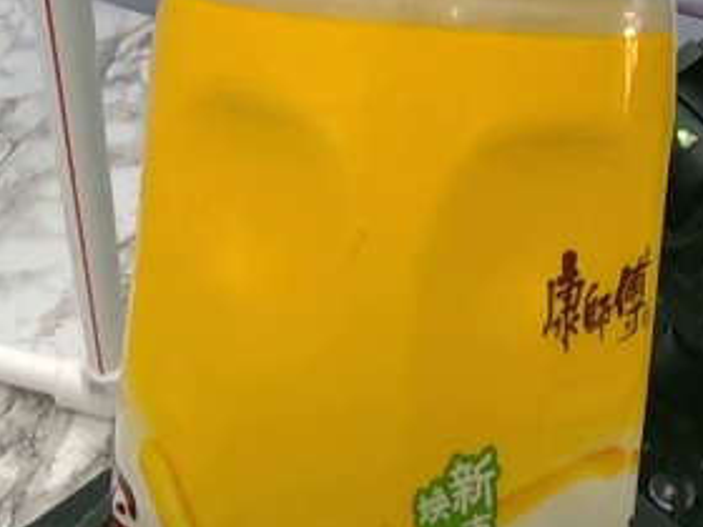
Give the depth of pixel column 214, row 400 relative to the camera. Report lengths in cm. 8.4 cm
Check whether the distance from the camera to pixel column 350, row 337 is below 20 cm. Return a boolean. true
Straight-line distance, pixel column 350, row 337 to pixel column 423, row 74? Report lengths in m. 0.021 m
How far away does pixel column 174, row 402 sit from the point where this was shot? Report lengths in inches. 3.4 in
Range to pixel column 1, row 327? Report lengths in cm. 66.9 cm
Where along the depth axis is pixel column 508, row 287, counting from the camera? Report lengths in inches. 3.1 in
